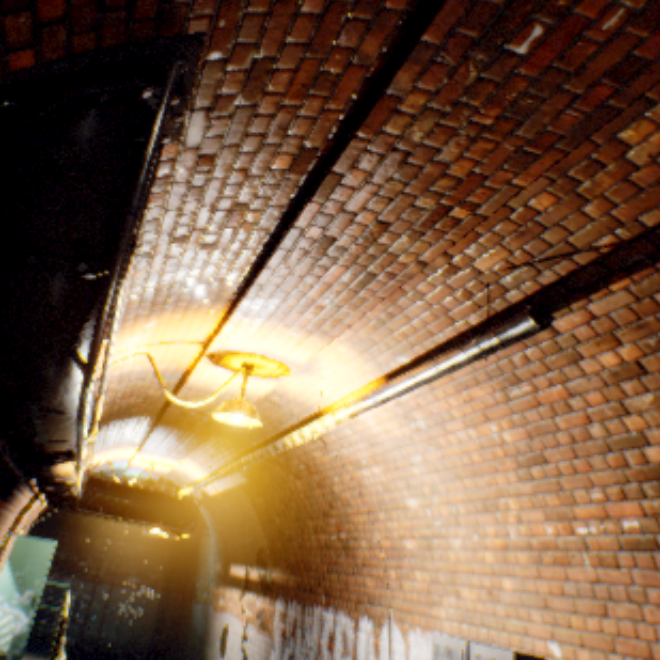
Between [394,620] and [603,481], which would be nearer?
[603,481]

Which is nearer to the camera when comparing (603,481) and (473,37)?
(473,37)

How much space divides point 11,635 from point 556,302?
13.1 metres

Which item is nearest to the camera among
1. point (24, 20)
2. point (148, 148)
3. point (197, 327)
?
point (24, 20)

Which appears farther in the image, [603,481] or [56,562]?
[56,562]

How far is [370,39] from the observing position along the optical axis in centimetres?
232

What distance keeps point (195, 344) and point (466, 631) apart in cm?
330

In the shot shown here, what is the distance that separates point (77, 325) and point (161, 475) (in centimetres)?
1435

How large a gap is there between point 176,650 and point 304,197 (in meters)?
19.2

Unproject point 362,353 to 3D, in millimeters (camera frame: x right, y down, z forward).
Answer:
(252, 139, 5642)

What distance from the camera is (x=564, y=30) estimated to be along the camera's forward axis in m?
2.06

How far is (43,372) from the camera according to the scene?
2.54m

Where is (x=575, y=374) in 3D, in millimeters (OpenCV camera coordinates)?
(1417, 218, 4118)

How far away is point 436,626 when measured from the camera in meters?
6.74

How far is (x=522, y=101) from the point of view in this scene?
241 centimetres

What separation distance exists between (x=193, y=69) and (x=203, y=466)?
11.8 meters

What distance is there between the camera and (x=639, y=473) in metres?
4.11

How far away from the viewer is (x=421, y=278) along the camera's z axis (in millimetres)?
4229

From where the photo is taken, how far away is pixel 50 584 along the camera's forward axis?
65.4 ft

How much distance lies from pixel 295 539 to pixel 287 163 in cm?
849

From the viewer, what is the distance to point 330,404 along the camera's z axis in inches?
276

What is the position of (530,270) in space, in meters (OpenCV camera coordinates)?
(1.07, -0.35, 3.69)

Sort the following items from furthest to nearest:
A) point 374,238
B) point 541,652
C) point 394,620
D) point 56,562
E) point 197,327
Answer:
point 56,562 > point 394,620 > point 197,327 > point 541,652 > point 374,238
